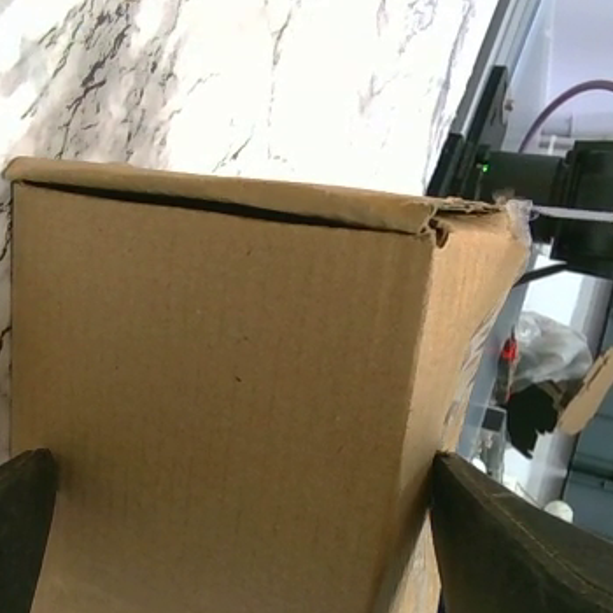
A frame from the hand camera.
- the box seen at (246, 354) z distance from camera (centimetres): 11.4
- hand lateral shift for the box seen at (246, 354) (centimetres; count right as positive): +0.3
